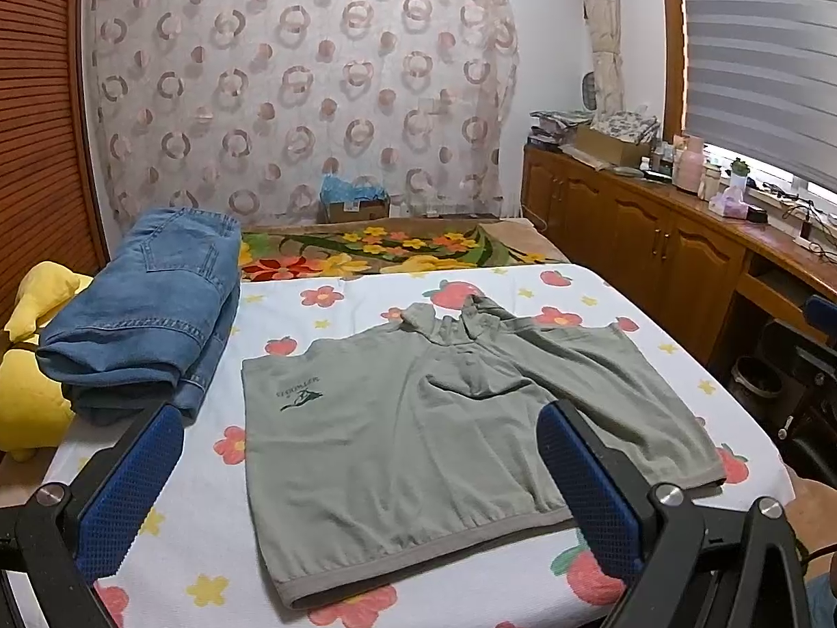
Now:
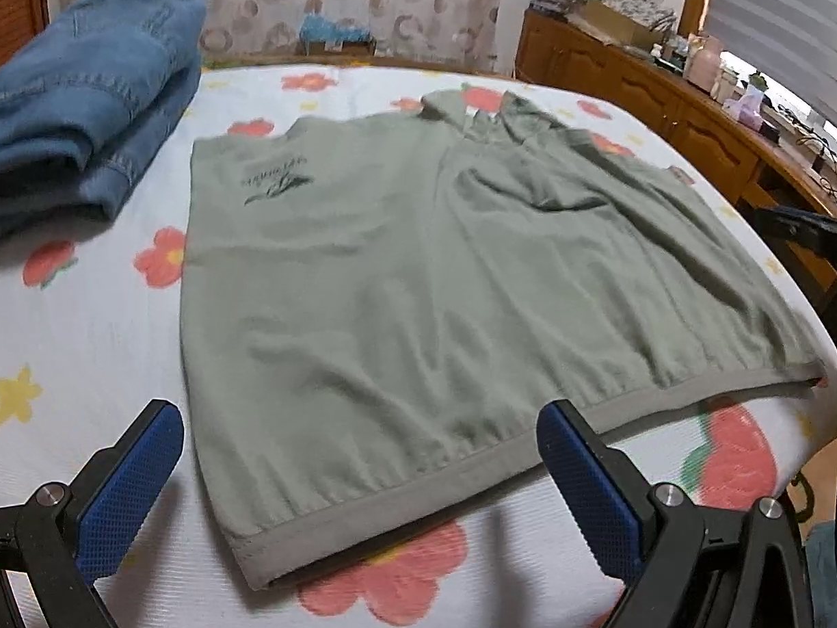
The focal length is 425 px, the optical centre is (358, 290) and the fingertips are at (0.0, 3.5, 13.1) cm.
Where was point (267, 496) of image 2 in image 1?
[294, 567]
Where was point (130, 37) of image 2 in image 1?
[193, 284]
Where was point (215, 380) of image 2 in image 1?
[269, 514]
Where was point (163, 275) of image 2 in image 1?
[233, 457]
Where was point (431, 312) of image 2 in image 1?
[387, 478]
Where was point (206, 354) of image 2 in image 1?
[263, 501]
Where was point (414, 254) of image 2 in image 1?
[382, 443]
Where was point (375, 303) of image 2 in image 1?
[356, 473]
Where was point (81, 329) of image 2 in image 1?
[186, 486]
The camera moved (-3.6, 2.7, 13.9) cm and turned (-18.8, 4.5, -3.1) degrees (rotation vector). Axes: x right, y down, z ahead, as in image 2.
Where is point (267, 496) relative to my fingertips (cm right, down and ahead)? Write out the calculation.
In image 1: (294, 567)
Lens distortion: too large to triangulate
Depth ≈ 10.5 cm
Right of the camera ≈ -2.5 cm
Down from the camera ≈ 5.6 cm
Offset = (right, down, depth) − fingertips = (-2.5, 5.6, 10.5) − (0.0, 3.5, 13.1) = (-2.5, 2.1, -2.6) cm
Would closing now pinch that exact spot? maybe
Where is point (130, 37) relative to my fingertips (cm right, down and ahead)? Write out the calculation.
In image 1: (193, 284)
Lens distortion: too large to triangulate
Depth ≈ 20.8 cm
Right of the camera ≈ -14.6 cm
Down from the camera ≈ -16.3 cm
Offset = (right, down, depth) − fingertips = (-14.6, -16.3, 20.8) − (0.0, 3.5, 13.1) = (-14.6, -19.8, 7.7) cm
Would closing now pinch that exact spot? no
